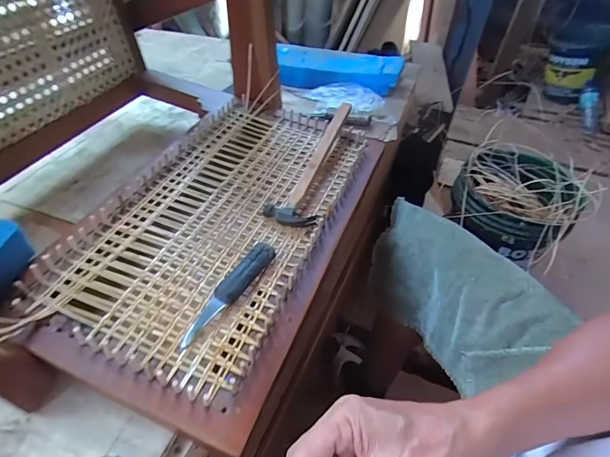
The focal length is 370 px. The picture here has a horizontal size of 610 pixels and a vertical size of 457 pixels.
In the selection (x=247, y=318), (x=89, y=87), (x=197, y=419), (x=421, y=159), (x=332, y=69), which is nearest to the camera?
(x=197, y=419)

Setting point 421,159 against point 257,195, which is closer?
point 257,195

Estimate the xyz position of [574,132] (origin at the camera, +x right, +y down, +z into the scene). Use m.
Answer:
(1.653, -0.588, 2.288)

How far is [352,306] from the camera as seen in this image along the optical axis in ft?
3.404

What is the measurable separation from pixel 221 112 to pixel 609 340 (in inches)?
22.47

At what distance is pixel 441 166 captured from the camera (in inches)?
68.03

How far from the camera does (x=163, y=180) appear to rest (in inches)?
20.30

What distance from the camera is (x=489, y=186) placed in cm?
83.4

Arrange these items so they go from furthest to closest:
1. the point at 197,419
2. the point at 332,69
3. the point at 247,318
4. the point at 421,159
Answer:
the point at 421,159 → the point at 332,69 → the point at 247,318 → the point at 197,419

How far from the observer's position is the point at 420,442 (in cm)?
23.1

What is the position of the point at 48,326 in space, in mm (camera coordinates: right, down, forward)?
(-250, 96, 364)

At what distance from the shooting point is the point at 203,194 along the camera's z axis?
510mm

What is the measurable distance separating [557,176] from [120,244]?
110.6 centimetres

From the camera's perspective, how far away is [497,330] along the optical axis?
492mm

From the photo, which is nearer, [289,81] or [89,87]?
[89,87]

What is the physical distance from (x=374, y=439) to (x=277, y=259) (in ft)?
0.801

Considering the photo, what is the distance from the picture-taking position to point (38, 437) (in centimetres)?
34.3

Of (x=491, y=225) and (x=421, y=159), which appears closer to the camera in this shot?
(x=491, y=225)

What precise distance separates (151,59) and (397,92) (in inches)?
26.92

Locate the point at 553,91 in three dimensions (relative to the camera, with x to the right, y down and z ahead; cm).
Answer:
(154.0, -84.9, 230.8)

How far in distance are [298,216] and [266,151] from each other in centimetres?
14.9

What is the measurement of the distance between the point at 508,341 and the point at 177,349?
40.5cm

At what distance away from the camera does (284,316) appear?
1.307ft
